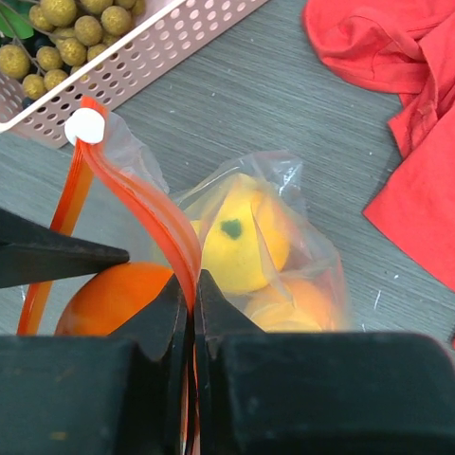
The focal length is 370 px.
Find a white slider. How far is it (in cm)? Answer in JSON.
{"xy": [84, 125], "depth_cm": 16.0}
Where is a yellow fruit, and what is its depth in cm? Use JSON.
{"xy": [241, 258], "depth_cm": 27.1}
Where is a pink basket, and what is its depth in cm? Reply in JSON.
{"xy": [175, 27], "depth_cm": 30.5}
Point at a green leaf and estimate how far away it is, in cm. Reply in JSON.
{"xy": [5, 18], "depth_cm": 30.9}
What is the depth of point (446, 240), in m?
0.298
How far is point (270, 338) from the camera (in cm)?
3.5
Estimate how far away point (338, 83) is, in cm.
33.2
